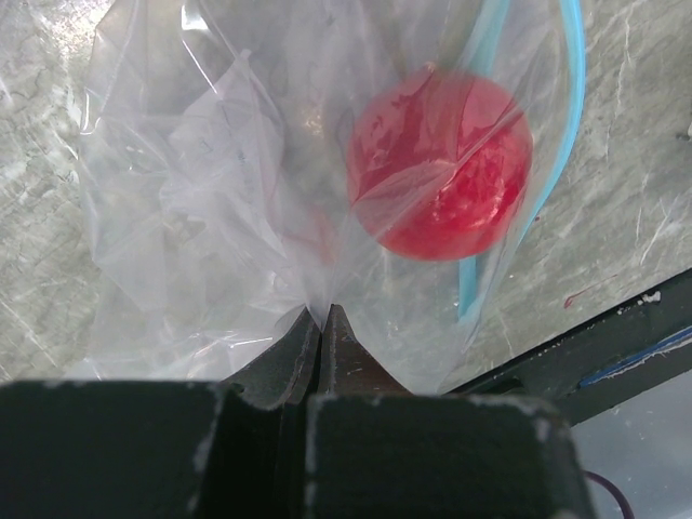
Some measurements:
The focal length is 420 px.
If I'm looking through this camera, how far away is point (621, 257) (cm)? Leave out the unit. 28.1
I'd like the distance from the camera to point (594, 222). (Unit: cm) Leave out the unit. 25.9
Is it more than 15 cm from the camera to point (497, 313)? yes
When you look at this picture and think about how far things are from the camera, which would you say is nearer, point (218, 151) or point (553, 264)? point (218, 151)
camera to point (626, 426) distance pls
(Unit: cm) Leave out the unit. 40.5
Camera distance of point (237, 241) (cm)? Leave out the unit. 22.2
